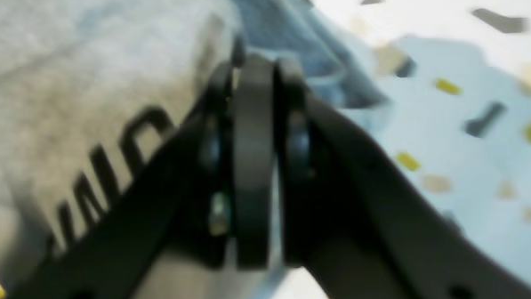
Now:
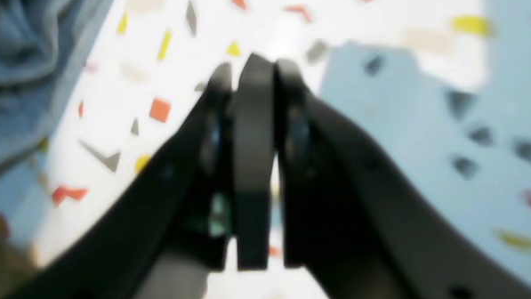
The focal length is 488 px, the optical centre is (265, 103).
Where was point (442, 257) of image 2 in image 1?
on the gripper
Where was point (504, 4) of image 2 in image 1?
out of view
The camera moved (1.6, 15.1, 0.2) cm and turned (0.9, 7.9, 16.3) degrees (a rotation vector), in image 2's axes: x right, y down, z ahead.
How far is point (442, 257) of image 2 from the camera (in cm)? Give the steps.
Same point in image 1: it moves with the camera, so can't triangulate
Depth ≈ 6.2 cm
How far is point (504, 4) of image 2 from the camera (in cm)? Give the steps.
Same point in image 1: out of view, so can't triangulate
Depth ≈ 15.8 cm
